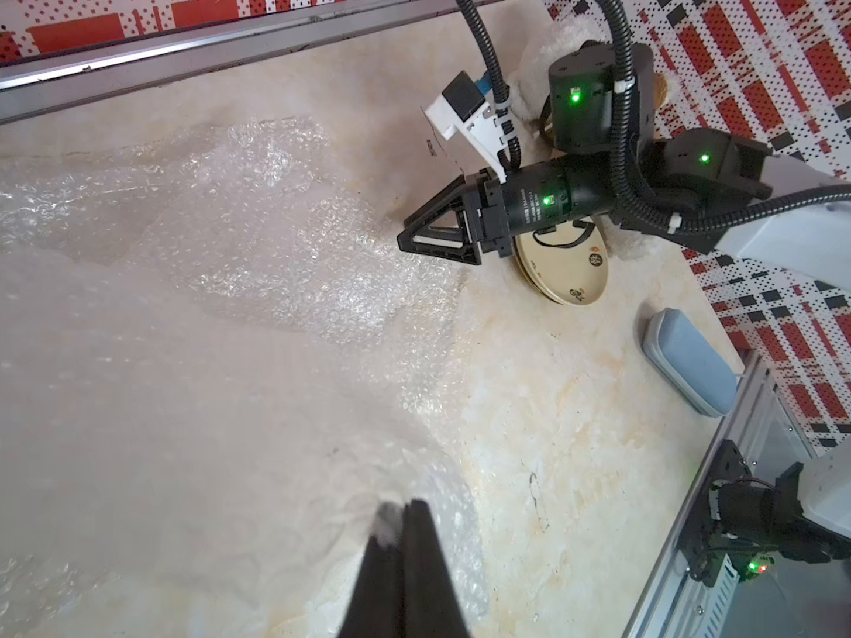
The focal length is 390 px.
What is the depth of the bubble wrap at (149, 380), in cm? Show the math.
True span: about 31.0 cm
Endpoints: (134, 148), (162, 580)
Span in pixels = sqrt((162 - 134)^2 + (580 - 148)^2) = 433 px
Depth = focal length * true span / span in pixels = 390 * 31.0 / 433 = 27.9 cm
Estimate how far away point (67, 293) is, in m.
0.29
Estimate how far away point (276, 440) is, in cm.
32.6
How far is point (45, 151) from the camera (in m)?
0.30
